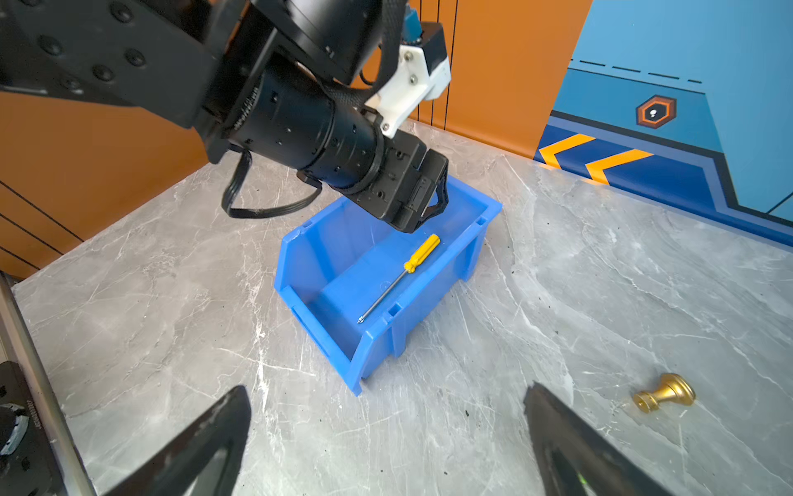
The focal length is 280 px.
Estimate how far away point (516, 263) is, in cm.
40.0
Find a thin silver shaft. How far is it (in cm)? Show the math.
Position in the image: (403, 274)
Endpoints: (358, 323), (406, 271)
Apparent size = sqrt((406 - 358)**2 + (323 - 271)**2) = 71 px
Actual size ~ 9.6 cm
Depth = focal length * actual size / apparent size = 280 * 9.6 / 71 = 37.9 cm
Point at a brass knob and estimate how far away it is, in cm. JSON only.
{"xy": [675, 391], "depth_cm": 27.5}
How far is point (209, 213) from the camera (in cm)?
51.2
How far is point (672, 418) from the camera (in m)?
0.281
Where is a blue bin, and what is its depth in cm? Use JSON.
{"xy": [345, 253], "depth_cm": 39.6}
